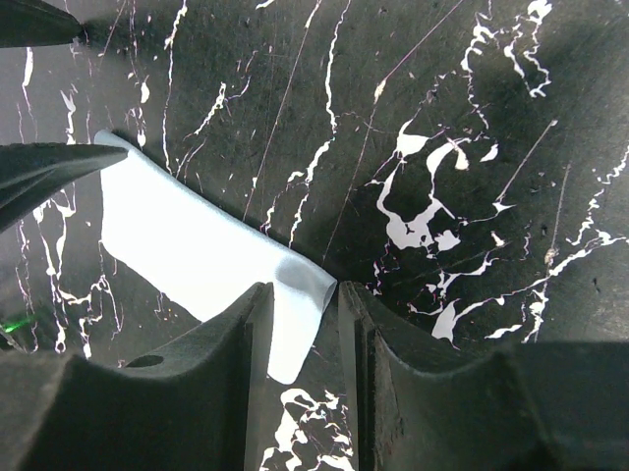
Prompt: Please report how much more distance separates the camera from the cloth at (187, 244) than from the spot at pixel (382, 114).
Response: ~2.6 inches

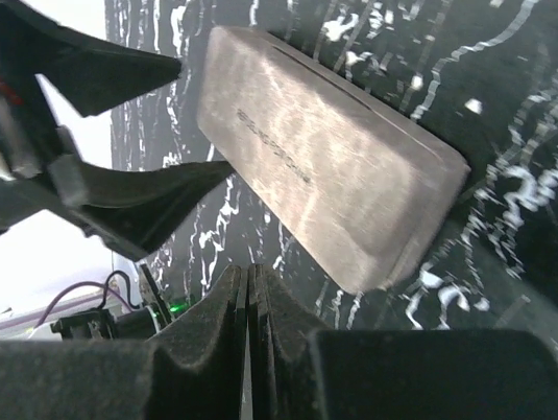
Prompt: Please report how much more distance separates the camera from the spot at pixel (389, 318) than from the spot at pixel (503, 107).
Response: ~2.5 inches

